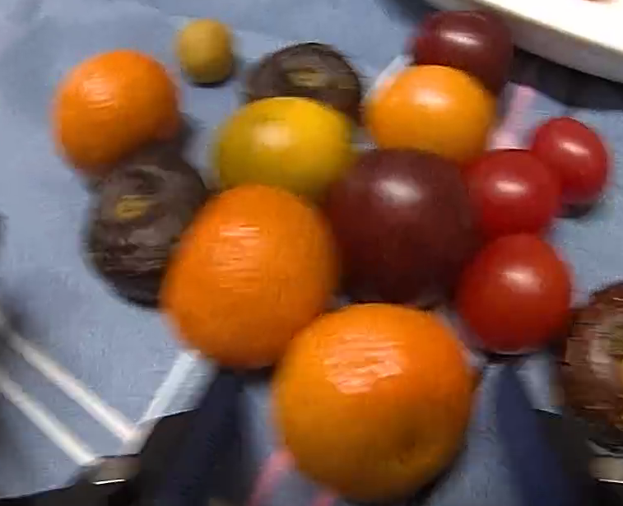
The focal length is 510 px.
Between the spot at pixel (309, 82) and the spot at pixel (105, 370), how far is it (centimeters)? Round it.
11 cm
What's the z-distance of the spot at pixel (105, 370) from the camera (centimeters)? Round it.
13 cm
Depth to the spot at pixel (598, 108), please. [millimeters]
170 mm
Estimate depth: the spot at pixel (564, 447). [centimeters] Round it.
8 cm
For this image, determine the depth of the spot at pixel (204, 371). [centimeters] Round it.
13 cm
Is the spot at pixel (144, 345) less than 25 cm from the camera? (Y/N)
Y
